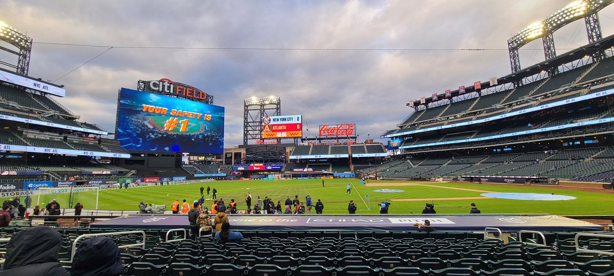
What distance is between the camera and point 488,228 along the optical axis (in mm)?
8172

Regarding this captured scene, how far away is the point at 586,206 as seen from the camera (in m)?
18.1

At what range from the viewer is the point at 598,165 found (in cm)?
3391

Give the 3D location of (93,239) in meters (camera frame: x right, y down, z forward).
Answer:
(-2.15, 1.03, 2.48)

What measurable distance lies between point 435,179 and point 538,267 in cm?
5208

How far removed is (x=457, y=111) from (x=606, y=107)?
29.5m

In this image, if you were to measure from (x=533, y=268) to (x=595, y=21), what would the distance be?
67540mm

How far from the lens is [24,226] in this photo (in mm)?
9953

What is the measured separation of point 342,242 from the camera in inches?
282

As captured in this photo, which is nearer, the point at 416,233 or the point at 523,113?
the point at 416,233

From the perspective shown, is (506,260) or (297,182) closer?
(506,260)

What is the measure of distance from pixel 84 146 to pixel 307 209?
60.9 metres

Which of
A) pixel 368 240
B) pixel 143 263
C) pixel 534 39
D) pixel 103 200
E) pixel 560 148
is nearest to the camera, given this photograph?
pixel 143 263

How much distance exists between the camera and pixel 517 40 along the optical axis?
5703cm

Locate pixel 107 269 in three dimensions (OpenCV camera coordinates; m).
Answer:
(-2.00, 1.32, 2.47)

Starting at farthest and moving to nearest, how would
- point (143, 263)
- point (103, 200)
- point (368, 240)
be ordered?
point (103, 200), point (368, 240), point (143, 263)

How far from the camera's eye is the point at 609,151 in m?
36.4

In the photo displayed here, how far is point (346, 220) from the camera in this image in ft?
33.4

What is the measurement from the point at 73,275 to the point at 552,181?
49.6 meters

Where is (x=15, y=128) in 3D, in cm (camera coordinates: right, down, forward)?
(-5440, -186, 4600)

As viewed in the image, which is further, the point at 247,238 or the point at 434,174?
the point at 434,174

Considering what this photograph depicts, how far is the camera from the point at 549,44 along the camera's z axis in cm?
5291

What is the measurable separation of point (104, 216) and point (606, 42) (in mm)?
72684
